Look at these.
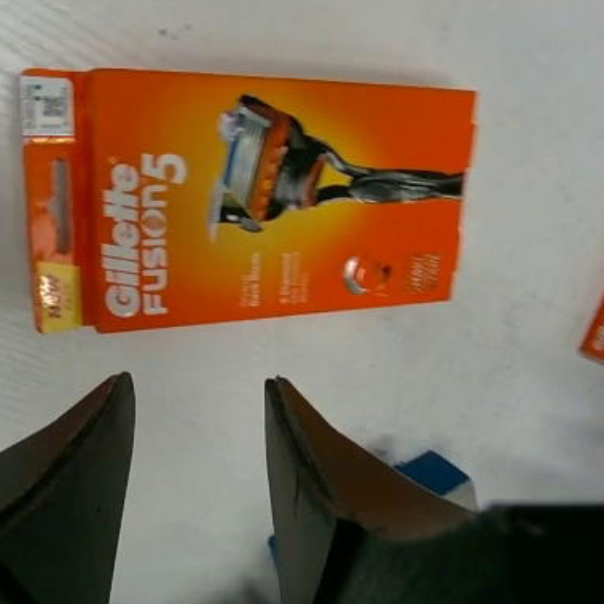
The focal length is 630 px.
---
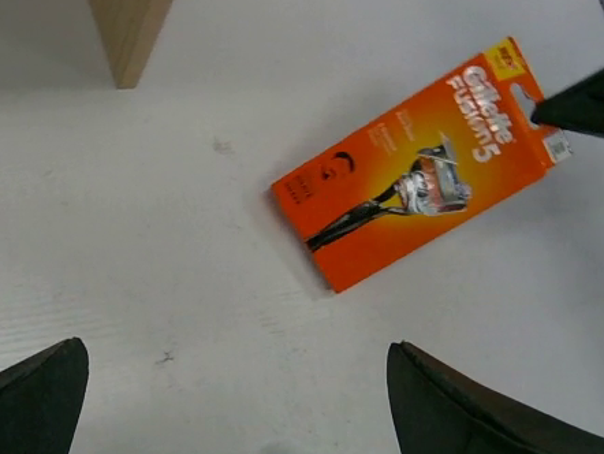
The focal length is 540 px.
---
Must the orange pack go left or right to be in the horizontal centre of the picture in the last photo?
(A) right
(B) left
B
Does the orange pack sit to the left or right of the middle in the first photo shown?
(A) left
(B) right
A
